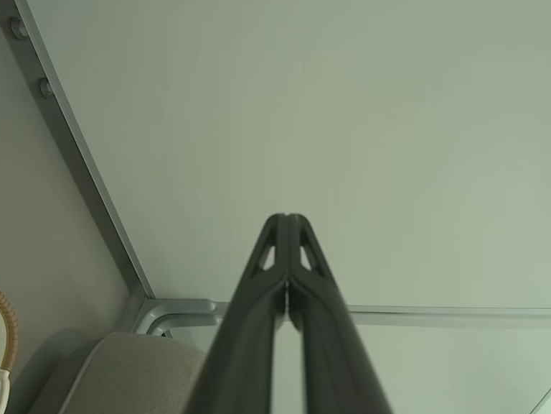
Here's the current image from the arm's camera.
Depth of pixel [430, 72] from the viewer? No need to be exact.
20 in
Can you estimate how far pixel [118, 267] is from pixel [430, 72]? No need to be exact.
32 in
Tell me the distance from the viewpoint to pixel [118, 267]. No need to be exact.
35 in
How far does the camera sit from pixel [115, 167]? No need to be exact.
27 in
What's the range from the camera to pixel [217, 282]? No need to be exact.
34 in
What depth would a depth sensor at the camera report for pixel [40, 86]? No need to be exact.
25 in
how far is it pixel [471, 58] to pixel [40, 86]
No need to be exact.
28 in
